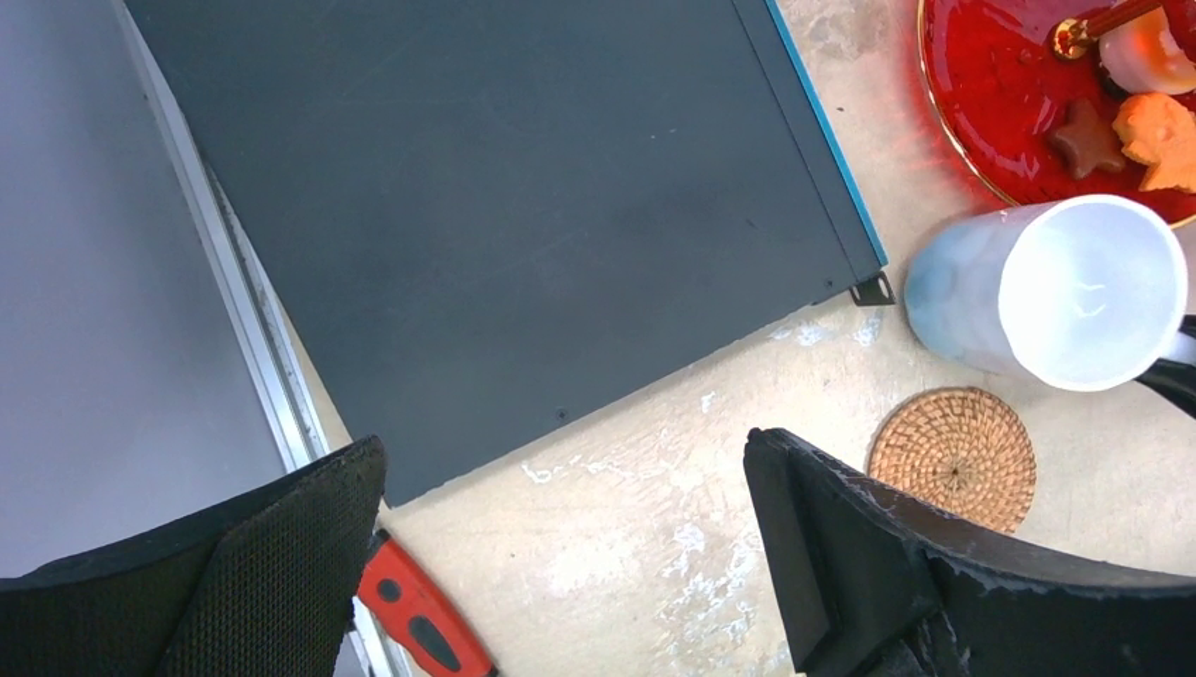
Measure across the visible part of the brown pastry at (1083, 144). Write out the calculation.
Physical size ≈ 3.2 cm
Edges: (1063, 158), (1110, 127)
Size in the image = √((1110 - 1063)² + (158 - 127)²) = 56 px
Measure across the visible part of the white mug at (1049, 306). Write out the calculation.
Physical size ≈ 8.3 cm
Edges: (1032, 205), (1063, 388)
Size in the image = √((1063 - 1032)² + (388 - 205)²) = 186 px
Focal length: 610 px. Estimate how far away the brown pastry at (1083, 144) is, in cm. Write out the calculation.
Depth = focal length × physical size / size in the image = 610 × 3.2 / 56 = 34.9 cm
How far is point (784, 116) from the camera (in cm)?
30.8
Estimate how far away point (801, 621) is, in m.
0.115
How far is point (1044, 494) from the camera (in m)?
0.376
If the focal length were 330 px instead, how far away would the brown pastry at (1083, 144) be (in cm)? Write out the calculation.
Depth = focal length × physical size / size in the image = 330 × 3.2 / 56 = 18.9 cm
